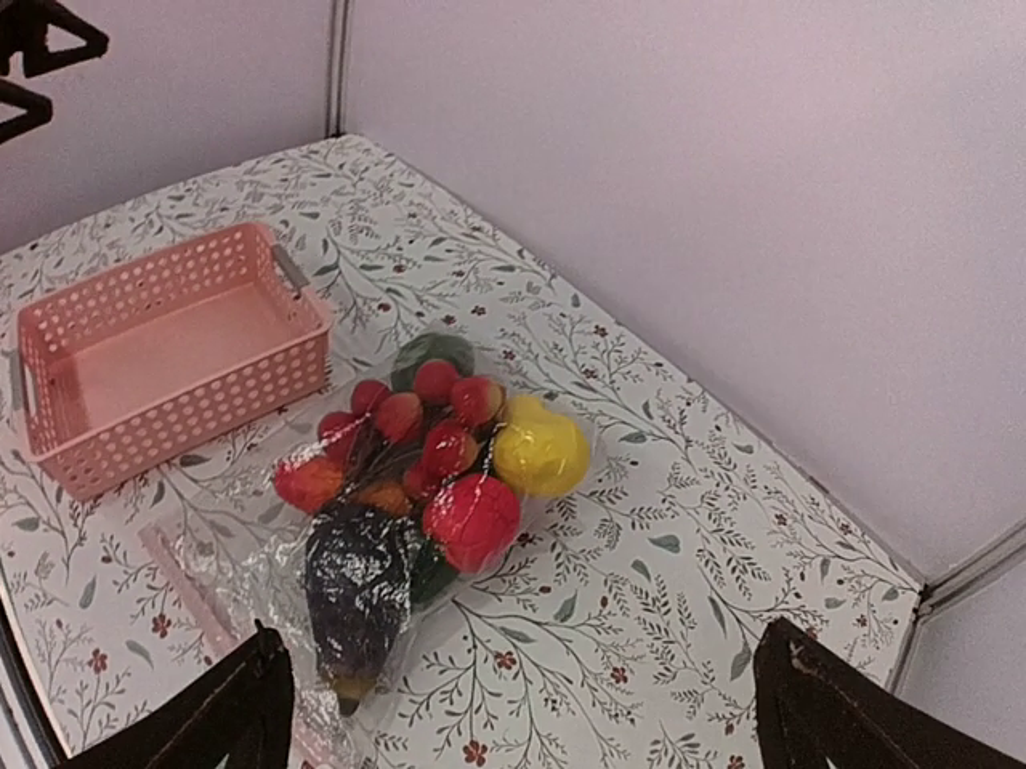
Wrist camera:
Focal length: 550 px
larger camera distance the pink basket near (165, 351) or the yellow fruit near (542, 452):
pink basket
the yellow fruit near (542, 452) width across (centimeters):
7.2
